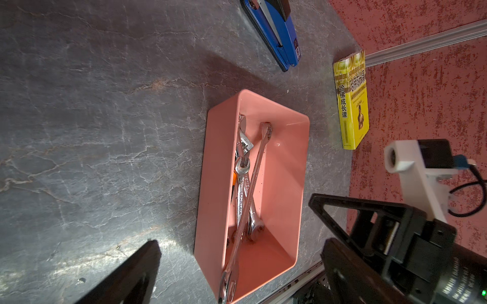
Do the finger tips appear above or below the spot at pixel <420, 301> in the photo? above
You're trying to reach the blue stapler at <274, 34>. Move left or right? right
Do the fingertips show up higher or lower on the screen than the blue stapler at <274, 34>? lower
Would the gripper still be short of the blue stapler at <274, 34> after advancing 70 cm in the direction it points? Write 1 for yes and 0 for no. 0
